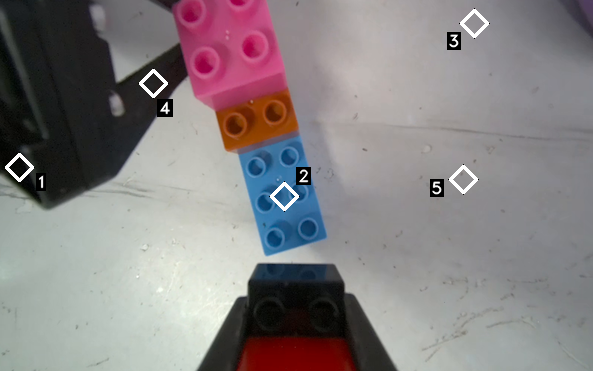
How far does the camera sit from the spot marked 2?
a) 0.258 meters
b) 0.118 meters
b)
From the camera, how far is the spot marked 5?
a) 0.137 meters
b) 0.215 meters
a)
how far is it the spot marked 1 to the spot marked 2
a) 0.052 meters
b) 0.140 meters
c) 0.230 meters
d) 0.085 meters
d)
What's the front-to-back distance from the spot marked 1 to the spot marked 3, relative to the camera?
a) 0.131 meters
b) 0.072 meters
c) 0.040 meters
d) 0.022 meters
b)
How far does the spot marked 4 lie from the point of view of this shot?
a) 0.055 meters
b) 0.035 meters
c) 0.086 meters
c)
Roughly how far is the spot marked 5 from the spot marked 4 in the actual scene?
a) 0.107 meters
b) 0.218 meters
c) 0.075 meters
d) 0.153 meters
d)
